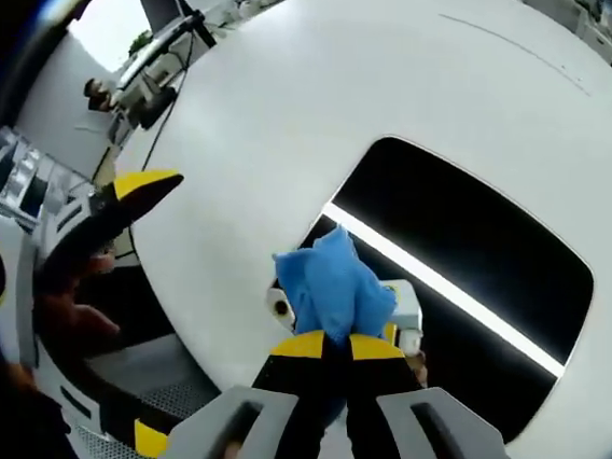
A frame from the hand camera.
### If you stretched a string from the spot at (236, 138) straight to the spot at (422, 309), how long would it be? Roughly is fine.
9 in

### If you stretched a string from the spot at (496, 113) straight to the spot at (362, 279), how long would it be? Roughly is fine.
8 in

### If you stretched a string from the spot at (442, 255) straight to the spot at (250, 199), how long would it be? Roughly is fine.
6 in

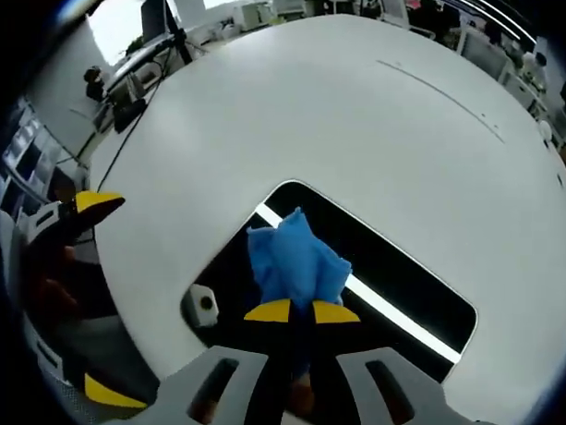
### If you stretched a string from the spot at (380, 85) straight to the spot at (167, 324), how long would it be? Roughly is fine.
16 in

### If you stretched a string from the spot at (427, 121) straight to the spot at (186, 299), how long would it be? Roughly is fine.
14 in

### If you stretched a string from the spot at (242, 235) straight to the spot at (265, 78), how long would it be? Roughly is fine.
10 in

